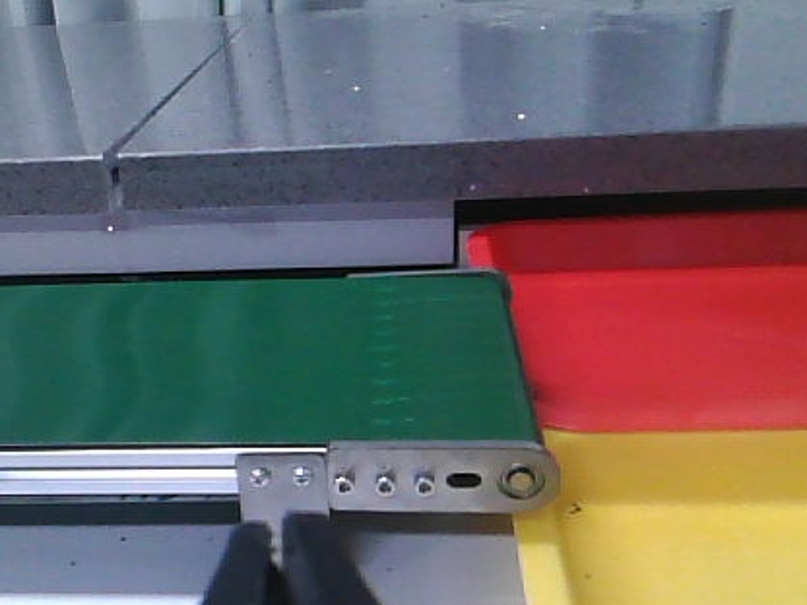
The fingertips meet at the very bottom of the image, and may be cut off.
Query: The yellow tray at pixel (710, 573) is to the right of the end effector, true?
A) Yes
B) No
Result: A
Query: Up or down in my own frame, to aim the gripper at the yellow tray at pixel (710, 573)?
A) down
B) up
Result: A
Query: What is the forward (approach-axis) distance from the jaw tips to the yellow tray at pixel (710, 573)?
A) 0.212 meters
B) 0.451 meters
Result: A
